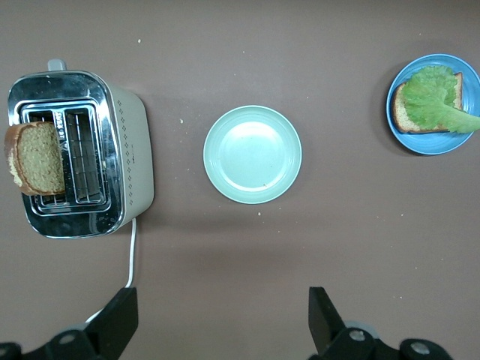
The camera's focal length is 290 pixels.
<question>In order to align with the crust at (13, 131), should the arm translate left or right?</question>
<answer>Hmm, left.</answer>
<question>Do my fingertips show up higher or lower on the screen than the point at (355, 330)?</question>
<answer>In the image, the fingertips appear higher than the point at (355, 330).</answer>
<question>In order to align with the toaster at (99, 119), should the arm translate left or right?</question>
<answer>Hmm, left.</answer>
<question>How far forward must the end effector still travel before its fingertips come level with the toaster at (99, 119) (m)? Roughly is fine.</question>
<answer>0.27 m forward.</answer>
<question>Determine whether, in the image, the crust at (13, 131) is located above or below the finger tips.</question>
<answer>In the image, the crust at (13, 131) is above the finger tips.</answer>
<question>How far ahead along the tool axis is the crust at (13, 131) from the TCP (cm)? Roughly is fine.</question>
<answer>About 22 cm.</answer>
